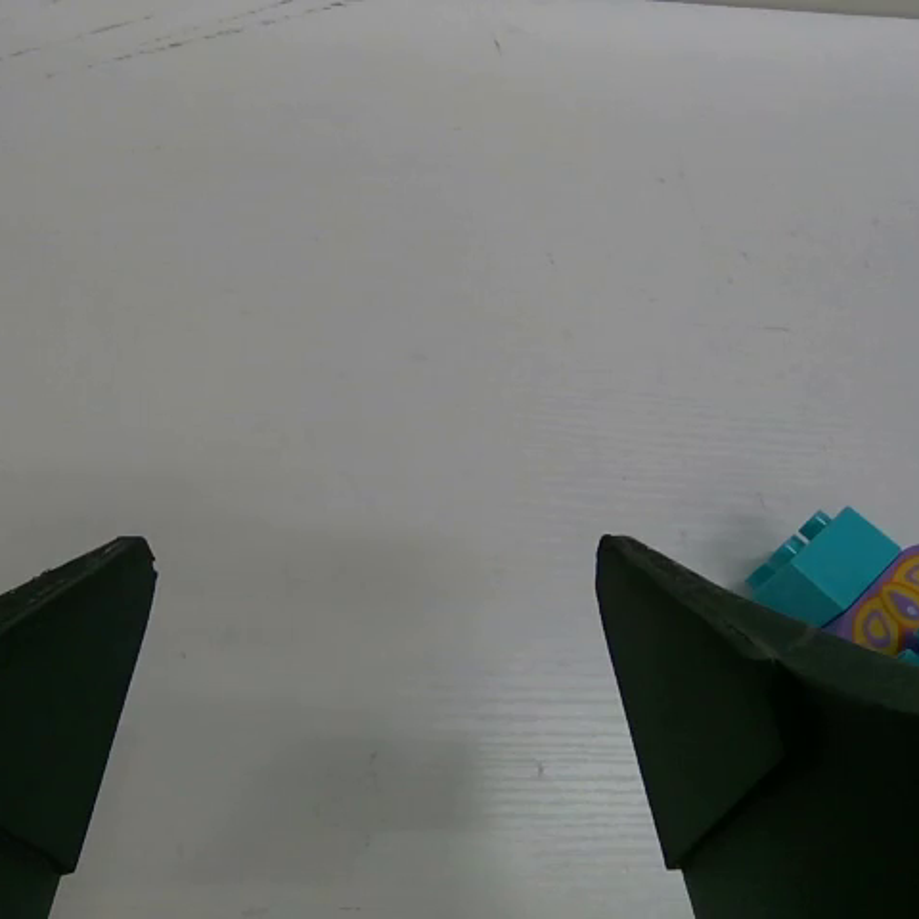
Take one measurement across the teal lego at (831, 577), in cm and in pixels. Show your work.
Actual size ≈ 2.5 cm
Endpoints: (791, 537), (855, 601)
Size in pixels = sqrt((855 - 791)^2 + (601 - 537)^2) = 91 px
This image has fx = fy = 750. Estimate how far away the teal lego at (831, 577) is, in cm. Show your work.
Depth = focal length * actual size / size in pixels = 750 * 2.5 / 91 = 20.6 cm
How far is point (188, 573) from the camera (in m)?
0.233
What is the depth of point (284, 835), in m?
0.195
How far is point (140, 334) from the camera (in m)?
0.284
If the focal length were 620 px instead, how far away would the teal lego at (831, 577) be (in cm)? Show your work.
Depth = focal length * actual size / size in pixels = 620 * 2.5 / 91 = 17.0 cm
